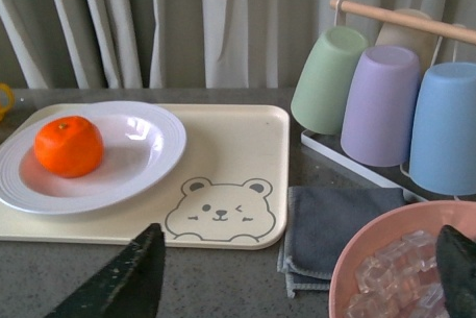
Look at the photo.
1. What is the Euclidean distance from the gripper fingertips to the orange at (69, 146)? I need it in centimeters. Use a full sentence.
The distance separating the orange at (69, 146) from the fingertips is 43.0 centimeters.
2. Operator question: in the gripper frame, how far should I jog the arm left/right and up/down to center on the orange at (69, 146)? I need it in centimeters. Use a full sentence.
In the end effector's frame, pointing the fingers straight at the orange at (69, 146) calls for a shift of 23.1 centimeters to the left and 16.5 centimeters down.
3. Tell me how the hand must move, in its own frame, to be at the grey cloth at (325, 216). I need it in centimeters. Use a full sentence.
The TCP reaches the grey cloth at (325, 216) after a tool-frame translation of 5.0 centimeters to the right, 20.3 centimeters down and 25.0 centimeters forward.
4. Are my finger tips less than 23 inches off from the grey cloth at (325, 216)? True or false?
true
